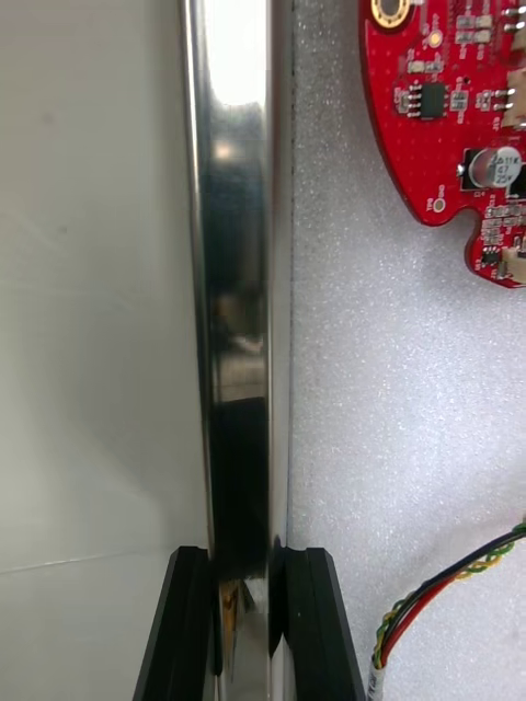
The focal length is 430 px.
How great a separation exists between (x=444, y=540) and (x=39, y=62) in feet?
0.525

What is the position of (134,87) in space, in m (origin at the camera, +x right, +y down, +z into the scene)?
(-0.024, -0.052, 0.085)

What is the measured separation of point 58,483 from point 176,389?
1.66 inches

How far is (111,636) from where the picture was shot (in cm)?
13.4

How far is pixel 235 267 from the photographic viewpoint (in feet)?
0.226

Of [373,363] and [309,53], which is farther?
[373,363]

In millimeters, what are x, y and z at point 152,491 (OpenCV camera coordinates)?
(-27, 38, 117)

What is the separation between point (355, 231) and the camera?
10.0 cm

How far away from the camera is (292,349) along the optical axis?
0.355 feet

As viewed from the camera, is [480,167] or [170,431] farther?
[170,431]

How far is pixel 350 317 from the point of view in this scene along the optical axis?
0.350 ft

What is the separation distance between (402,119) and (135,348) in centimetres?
7.6

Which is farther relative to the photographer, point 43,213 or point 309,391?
point 309,391

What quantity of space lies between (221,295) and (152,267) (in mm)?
34

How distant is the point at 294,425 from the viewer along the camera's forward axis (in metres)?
0.116

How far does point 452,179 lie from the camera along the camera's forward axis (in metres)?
0.090

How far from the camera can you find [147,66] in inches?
3.31

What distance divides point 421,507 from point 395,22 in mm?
120

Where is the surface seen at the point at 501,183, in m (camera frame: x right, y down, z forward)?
(0.052, -0.035, 0.090)

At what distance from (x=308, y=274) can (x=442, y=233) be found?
33 millimetres

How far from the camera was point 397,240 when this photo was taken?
0.101 m
